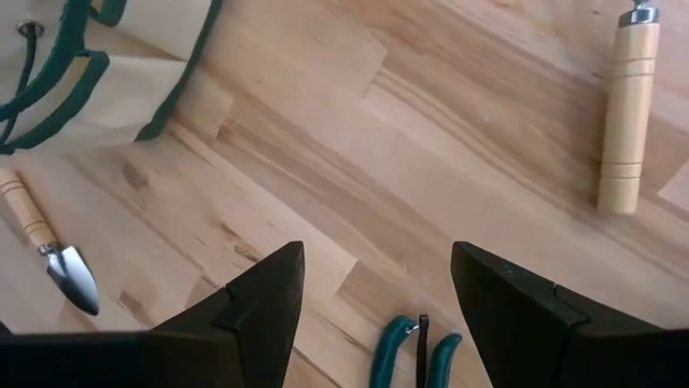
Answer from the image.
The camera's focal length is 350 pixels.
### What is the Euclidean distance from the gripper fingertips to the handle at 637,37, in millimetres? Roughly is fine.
167mm.

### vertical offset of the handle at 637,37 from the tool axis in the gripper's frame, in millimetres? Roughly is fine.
68mm up.

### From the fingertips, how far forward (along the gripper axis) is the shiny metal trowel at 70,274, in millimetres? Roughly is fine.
190mm.

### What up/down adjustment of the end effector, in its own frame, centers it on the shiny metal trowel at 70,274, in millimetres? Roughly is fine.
136mm down.

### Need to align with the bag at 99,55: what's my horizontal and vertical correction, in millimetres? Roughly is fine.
142mm left, 60mm up.

